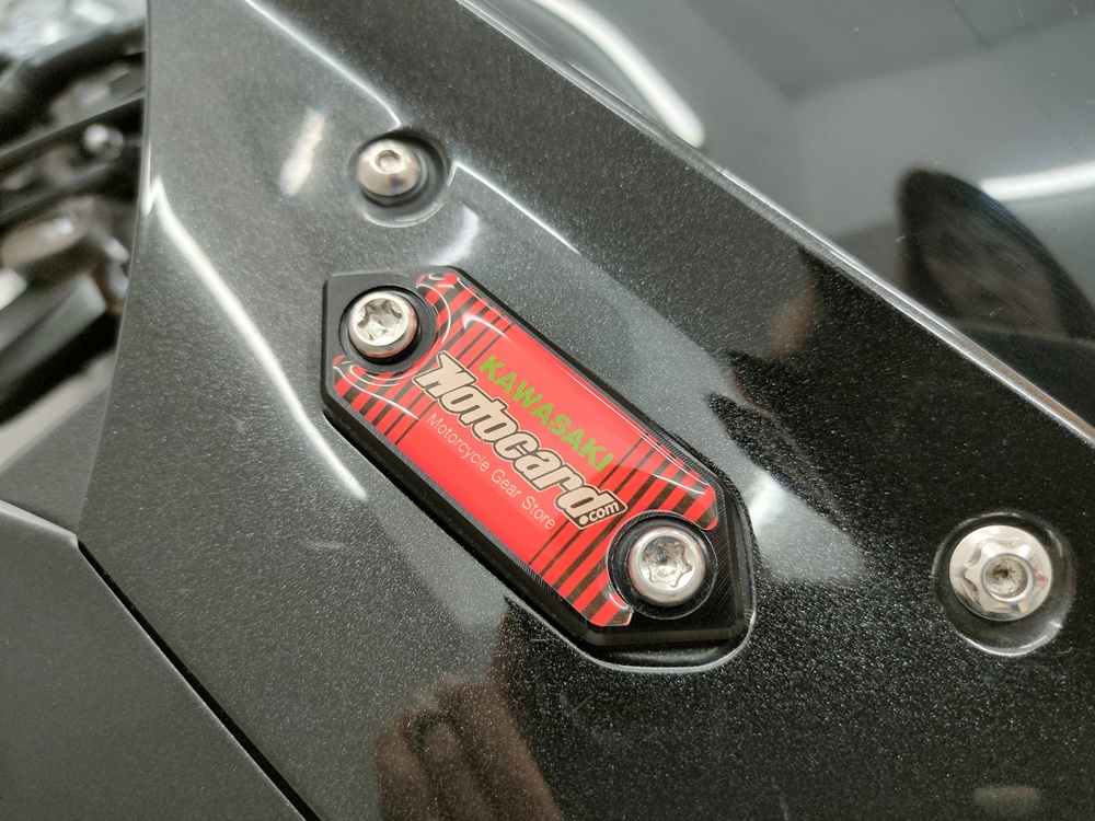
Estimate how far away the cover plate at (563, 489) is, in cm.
13.8
